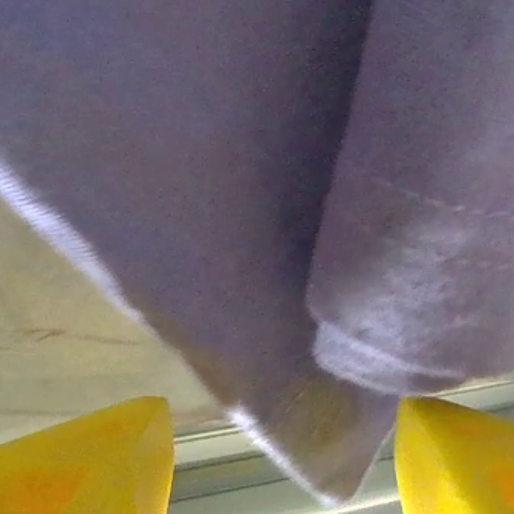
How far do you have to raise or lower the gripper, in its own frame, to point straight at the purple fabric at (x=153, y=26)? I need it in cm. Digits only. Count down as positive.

-5.9

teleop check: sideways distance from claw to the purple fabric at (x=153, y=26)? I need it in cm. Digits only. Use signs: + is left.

1.6

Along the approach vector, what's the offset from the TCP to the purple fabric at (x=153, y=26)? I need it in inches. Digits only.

0.3

